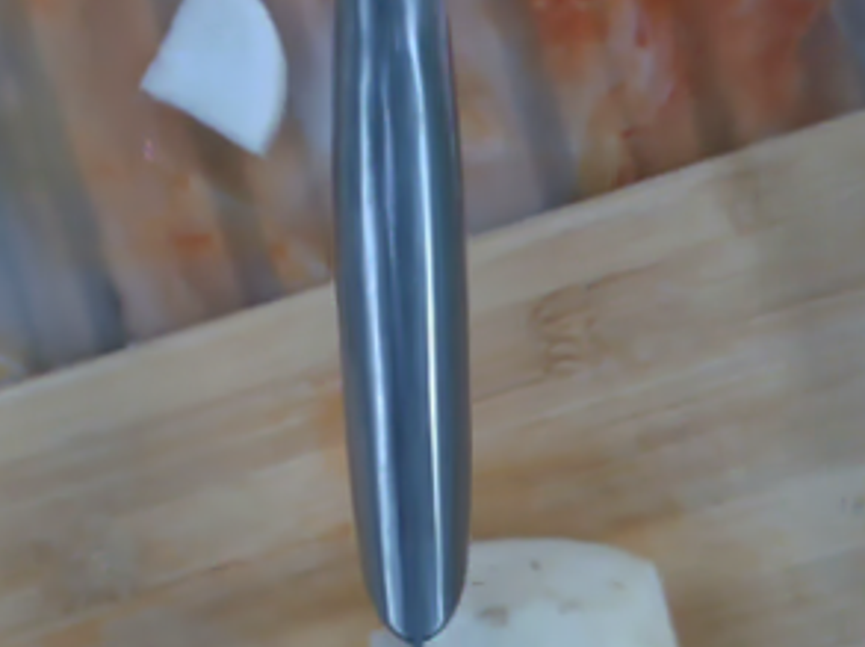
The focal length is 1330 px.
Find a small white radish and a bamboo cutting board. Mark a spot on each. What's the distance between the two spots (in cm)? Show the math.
Small white radish: pixel (219, 69), depth ≈ 33.1 cm
Bamboo cutting board: pixel (7, 615), depth ≈ 33.1 cm
Difference across the image ≈ 14.5 cm
Depth difference = 33.1 - 33.1 = 0.0 cm
Straight-line distance = √(difference across the image² + depth difference²) = √(14.5² + 0.0²) = 14.5 cm
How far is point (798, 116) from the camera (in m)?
0.328
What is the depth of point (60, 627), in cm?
33.0
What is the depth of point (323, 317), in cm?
32.2
